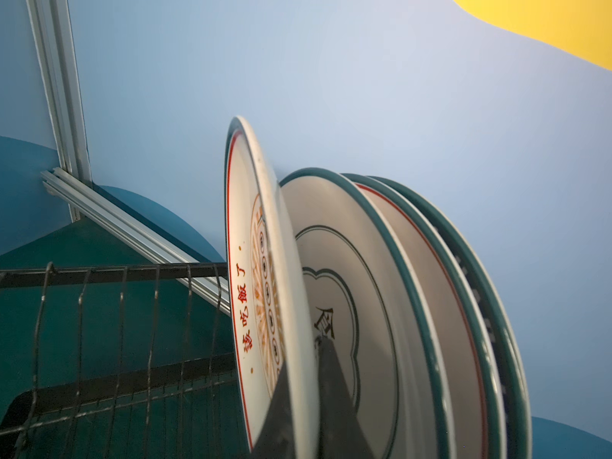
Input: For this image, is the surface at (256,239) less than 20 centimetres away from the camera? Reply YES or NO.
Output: YES
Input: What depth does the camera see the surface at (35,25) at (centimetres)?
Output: 34.6 centimetres
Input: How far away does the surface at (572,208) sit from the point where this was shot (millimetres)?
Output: 238 millimetres
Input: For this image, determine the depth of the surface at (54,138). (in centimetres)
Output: 44.5 centimetres
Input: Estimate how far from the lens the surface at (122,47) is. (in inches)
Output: 13.6 inches
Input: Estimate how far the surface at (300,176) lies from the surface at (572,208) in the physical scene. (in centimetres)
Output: 25.7 centimetres
